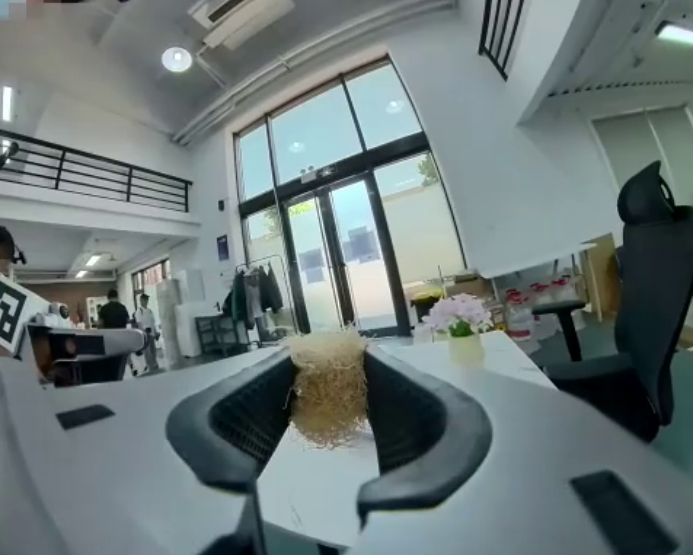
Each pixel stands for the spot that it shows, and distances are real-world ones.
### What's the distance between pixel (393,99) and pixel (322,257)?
Measured in 3D, the distance from pixel (393,99) to pixel (322,257) is 9.1 feet.

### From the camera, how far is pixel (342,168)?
The depth of pixel (342,168) is 10.1 feet.

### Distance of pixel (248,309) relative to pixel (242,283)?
Between pixel (242,283) and pixel (248,309), the distance is 1.4 feet.

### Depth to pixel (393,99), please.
From the look of it, pixel (393,99) is 9.0 feet from the camera.

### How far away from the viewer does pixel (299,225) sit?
The estimated depth of pixel (299,225) from the camera is 11.3 feet.

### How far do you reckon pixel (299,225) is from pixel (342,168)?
Measured in 3D, the distance from pixel (299,225) to pixel (342,168) is 3.8 feet.

